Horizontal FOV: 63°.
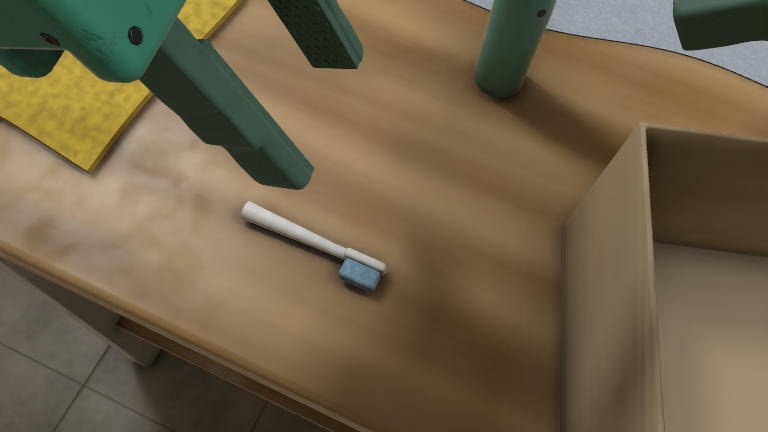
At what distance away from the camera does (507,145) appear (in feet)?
1.159

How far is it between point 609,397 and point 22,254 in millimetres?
278

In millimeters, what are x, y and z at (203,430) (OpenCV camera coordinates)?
(-312, 370, 1091)

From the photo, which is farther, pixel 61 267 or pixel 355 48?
pixel 61 267

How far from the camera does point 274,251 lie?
319 millimetres

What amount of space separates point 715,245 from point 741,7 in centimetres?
13.9

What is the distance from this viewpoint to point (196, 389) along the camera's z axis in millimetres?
1119

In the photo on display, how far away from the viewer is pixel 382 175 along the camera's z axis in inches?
13.42

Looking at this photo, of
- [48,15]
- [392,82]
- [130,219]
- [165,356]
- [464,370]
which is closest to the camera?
[48,15]

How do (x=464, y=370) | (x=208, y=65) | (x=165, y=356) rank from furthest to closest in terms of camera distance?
(x=165, y=356) → (x=464, y=370) → (x=208, y=65)

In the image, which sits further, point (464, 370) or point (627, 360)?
point (464, 370)

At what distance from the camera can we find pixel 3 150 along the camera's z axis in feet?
1.102

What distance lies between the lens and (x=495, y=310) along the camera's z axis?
312 millimetres

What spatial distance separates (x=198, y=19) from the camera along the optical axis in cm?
37.4

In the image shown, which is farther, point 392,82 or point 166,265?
point 392,82

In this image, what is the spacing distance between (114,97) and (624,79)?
0.964 ft

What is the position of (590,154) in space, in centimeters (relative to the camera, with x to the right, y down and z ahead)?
(11.6, -3.4, 35.3)

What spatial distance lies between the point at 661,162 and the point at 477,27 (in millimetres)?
168

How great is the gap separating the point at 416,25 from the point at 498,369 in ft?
0.693

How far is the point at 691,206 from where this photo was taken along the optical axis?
292mm

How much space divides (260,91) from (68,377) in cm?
96.8

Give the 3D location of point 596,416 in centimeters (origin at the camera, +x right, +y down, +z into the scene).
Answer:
(8.3, 7.8, 24.6)

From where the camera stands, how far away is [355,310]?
0.308 m
